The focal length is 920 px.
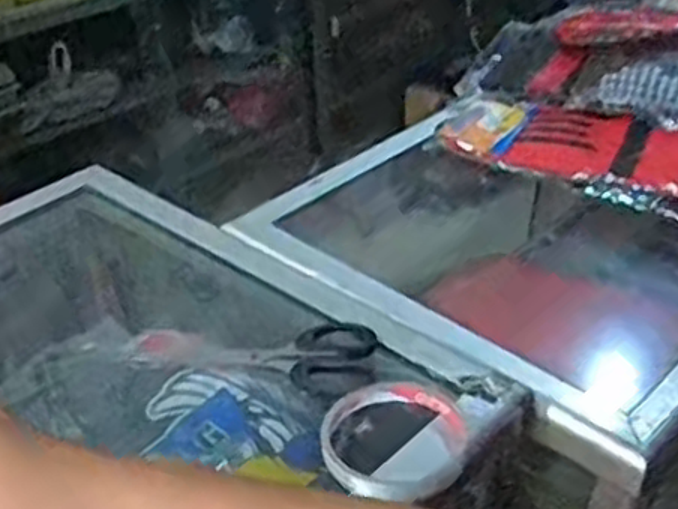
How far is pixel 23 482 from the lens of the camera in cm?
34.4

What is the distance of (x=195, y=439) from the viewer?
2.047ft

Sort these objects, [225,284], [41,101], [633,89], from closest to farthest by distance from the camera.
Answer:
[225,284] → [633,89] → [41,101]

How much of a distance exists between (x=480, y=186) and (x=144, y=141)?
1.505m

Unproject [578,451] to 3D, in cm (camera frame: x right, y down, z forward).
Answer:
(14.9, 12.2, 56.7)

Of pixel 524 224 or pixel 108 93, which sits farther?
pixel 108 93

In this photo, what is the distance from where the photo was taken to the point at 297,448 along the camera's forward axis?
0.588 meters

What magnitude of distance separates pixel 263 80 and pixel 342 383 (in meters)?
1.875

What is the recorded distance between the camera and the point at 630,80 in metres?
0.766

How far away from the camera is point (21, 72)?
191.8 cm

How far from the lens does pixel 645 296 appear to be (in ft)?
2.693

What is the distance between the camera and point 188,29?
2.220m

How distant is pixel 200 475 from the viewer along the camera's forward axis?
370mm

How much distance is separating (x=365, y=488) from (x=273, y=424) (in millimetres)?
136

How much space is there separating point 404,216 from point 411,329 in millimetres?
330

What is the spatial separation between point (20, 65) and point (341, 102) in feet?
2.882

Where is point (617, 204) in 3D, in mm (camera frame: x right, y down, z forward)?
(229, -40, 762)

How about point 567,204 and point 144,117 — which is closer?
point 567,204

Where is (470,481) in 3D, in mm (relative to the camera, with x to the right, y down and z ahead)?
(83, 144, 578)

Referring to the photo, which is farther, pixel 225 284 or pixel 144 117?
pixel 144 117

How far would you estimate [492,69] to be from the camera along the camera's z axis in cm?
90.7

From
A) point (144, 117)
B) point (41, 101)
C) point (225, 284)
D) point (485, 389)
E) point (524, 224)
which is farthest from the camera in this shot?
point (144, 117)

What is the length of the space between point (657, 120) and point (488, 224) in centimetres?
18.5
